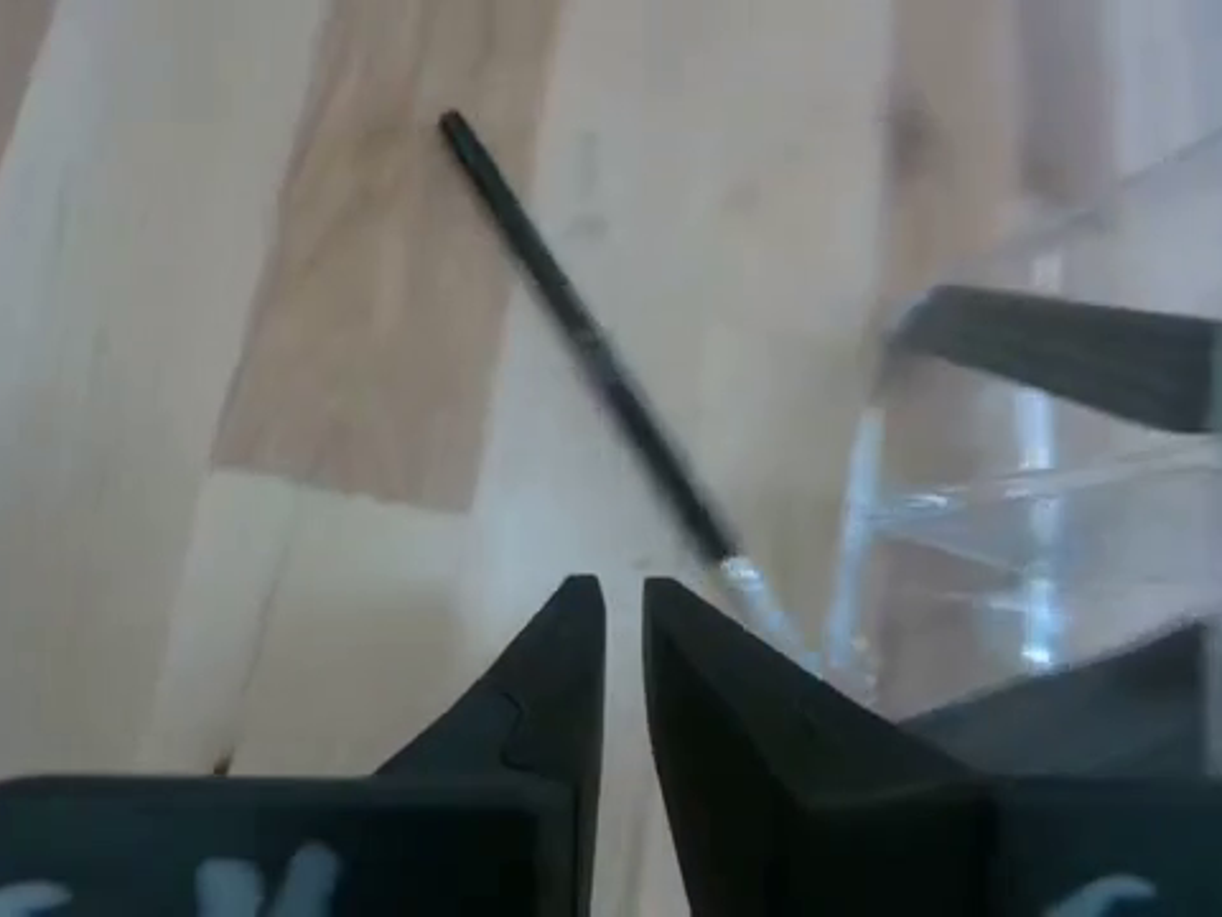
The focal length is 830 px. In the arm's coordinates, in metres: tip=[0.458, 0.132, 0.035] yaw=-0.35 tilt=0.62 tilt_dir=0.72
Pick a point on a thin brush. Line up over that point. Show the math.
Thin brush: pixel (711, 538)
Going straight down, the gripper lands at: (524, 605)
Gap right in the image ≈ 0.039 m
Gap up in the image ≈ 0.013 m
Image right, in the arm's axes = (cos(yaw), sin(yaw)) = (cos(-0.35), sin(-0.35)) = (0.939, -0.343)
Image up, in the arm's axes = (-sin(yaw), cos(yaw)) = (0.343, 0.939)
Move = gap right × image right + gap up × image up = 0.039 × (0.939, -0.343) + 0.013 × (0.343, 0.939) = (0.041, -0.001) m
New position = tip + move = (0.458, 0.132) + (0.041, -0.001) = (0.499, 0.131) m
Distance to move = √(0.041² + (-0.001)²) = 0.041 m
Lined up before the move (within 0.02 m)? 0.041 ≥ 0.02, so no
